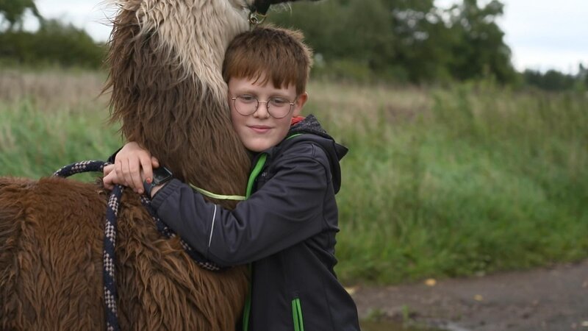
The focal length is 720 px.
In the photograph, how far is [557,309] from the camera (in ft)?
18.8

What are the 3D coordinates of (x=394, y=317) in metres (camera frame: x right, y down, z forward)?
(0.76, 1.15, 5.45)

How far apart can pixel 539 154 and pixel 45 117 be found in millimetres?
5840

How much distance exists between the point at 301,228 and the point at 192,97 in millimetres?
514

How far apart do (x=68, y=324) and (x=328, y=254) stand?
836 mm

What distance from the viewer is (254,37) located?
7.61 feet

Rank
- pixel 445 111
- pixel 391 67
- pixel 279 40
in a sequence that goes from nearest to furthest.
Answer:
pixel 279 40 < pixel 445 111 < pixel 391 67

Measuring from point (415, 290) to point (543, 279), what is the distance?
1.31 meters

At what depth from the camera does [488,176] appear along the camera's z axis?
8023 millimetres

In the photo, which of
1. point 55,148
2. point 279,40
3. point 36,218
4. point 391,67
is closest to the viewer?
point 36,218

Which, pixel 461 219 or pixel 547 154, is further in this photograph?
pixel 547 154

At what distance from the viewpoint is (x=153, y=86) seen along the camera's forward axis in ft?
7.04

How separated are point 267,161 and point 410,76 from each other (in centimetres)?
4416

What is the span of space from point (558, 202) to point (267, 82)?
6.64 m

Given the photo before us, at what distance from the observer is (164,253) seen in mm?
2012

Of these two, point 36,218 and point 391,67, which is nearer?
point 36,218

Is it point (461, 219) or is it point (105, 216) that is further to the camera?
point (461, 219)

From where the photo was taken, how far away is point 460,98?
10.6 meters

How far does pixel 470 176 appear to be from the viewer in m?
7.96

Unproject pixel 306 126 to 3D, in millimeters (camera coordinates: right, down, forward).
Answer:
(40, -130, 2373)

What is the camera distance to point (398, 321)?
17.7ft

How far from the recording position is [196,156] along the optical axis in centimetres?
213

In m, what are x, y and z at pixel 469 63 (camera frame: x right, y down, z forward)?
(12.54, -7.28, 51.38)
